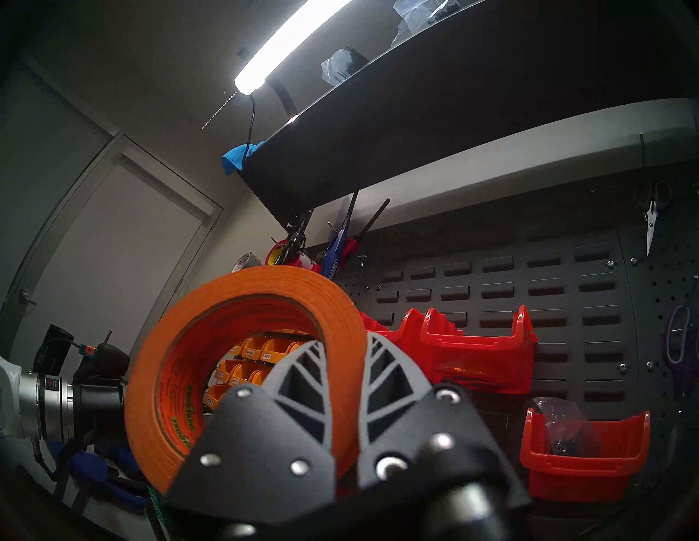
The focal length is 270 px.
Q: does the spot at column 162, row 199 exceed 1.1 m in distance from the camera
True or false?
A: True.
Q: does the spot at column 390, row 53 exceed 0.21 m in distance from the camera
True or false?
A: True.
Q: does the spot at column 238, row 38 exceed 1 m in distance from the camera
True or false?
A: True.
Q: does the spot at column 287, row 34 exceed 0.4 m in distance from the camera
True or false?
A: True.
